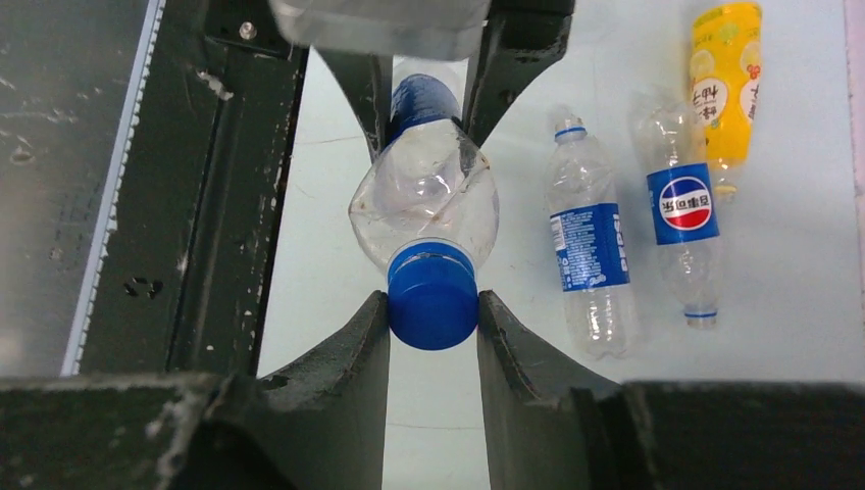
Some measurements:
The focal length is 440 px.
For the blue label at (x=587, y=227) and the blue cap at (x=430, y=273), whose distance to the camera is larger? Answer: the blue label
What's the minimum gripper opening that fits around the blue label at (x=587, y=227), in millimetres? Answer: 61 mm
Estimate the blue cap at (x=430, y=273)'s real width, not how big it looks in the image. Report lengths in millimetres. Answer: 27 mm
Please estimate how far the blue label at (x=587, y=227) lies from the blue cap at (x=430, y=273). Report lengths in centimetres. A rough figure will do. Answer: 30 cm
